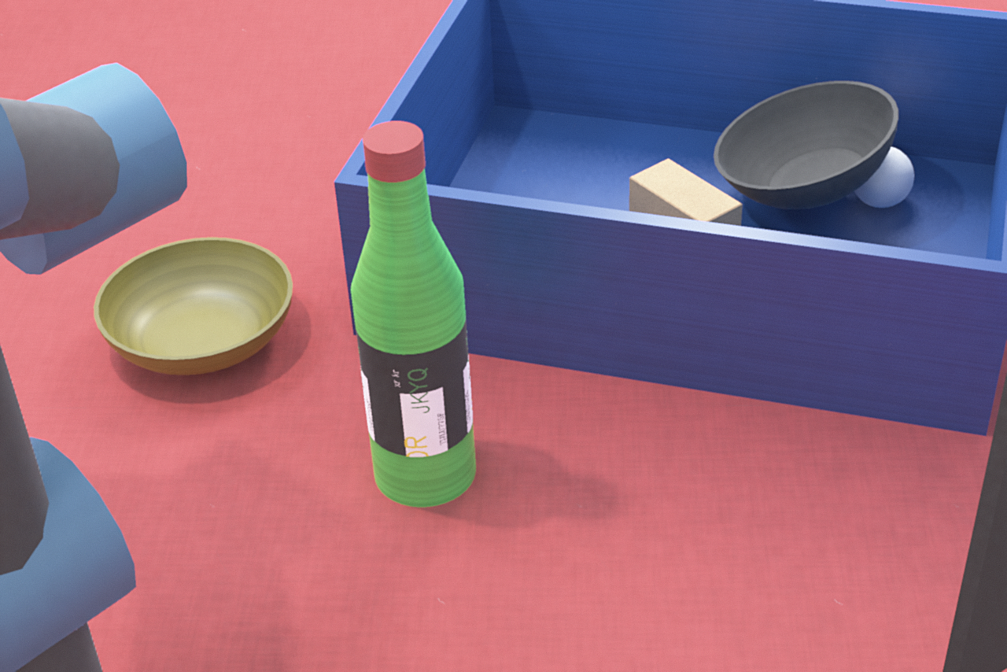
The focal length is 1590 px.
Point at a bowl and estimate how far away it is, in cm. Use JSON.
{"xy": [808, 144], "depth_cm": 113.2}
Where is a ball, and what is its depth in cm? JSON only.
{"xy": [888, 182], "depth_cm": 109.1}
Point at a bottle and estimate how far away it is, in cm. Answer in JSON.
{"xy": [411, 331], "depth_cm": 83.2}
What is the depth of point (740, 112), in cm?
118.8
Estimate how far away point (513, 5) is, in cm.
118.5
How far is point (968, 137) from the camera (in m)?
1.147
